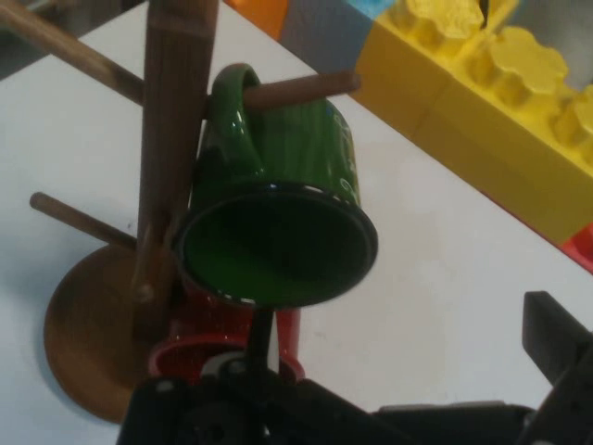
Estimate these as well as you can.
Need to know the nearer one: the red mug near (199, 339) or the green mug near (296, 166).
The green mug.
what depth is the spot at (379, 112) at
1006 mm.
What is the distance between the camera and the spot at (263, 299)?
263 mm.
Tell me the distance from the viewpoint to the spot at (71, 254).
457 mm.
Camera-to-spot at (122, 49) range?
582 mm.
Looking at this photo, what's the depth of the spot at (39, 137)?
503 mm.
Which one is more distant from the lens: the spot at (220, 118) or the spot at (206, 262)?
The spot at (206, 262).
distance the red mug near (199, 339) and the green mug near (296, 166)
132 mm.
